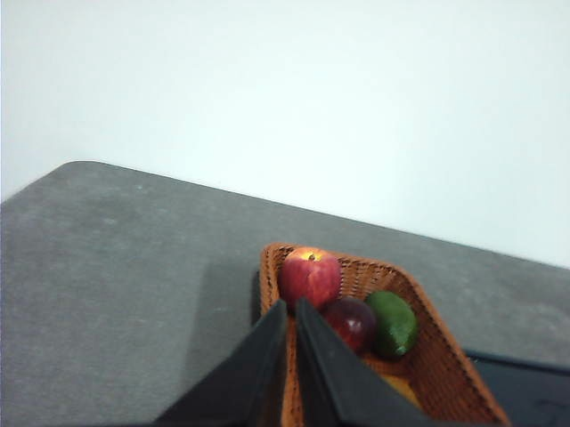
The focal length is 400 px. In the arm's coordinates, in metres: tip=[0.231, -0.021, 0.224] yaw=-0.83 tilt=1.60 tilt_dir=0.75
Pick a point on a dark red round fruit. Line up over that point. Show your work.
Dark red round fruit: pixel (349, 322)
Spot straight below the gripper: below the image
Error right in the image ≈ 0.089 m
Error up in the image ≈ 0.221 m
Image right, in the arm's axes = (cos(yaw), sin(yaw)) = (cos(-0.83), sin(-0.83)) = (0.675, -0.738)
Image up, in the arm's axes = (-sin(yaw), cos(yaw)) = (0.738, 0.675)
Move = error right × image right + error up × image up = 0.089 × (0.675, -0.738) + 0.221 × (0.738, 0.675) = (0.223, 0.083) m
Goal = tip + move = (0.231, -0.021) + (0.223, 0.083) = (0.454, 0.062) m
Distance to move = √(0.223² + 0.083²) = 0.238 m
Already lined up (within 0.02 m)? 0.238 ≥ 0.02, so no
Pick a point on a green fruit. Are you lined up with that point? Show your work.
Green fruit: pixel (392, 322)
Spot straight below the gripper: below the image
Error right in the image ≈ 0.141 m
Error up in the image ≈ 0.249 m
Image right, in the arm's axes = (cos(yaw), sin(yaw)) = (cos(-0.83), sin(-0.83)) = (0.675, -0.738)
Image up, in the arm's axes = (-sin(yaw), cos(yaw)) = (0.738, 0.675)
Move = error right × image right + error up × image up = 0.141 × (0.675, -0.738) + 0.249 × (0.738, 0.675) = (0.279, 0.064) m
Goal = tip + move = (0.231, -0.021) + (0.279, 0.064) = (0.510, 0.043) m
Distance to move = √(0.279² + 0.064²) = 0.286 m
Lined up (within 0.02 m)? 0.286 ≥ 0.02, so no
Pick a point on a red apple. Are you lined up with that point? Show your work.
Red apple: pixel (310, 276)
Spot straight below the gripper: below the image
Error right in the image ≈ 0.051 m
Error up in the image ≈ 0.277 m
Image right, in the arm's axes = (cos(yaw), sin(yaw)) = (cos(-0.83), sin(-0.83)) = (0.675, -0.738)
Image up, in the arm's axes = (-sin(yaw), cos(yaw)) = (0.738, 0.675)
Move = error right × image right + error up × image up = 0.051 × (0.675, -0.738) + 0.277 × (0.738, 0.675) = (0.239, 0.149) m
Goal = tip + move = (0.231, -0.021) + (0.239, 0.149) = (0.470, 0.128) m
Distance to move = √(0.239² + 0.149²) = 0.282 m
Lined up (within 0.02 m)? 0.282 ≥ 0.02, so no
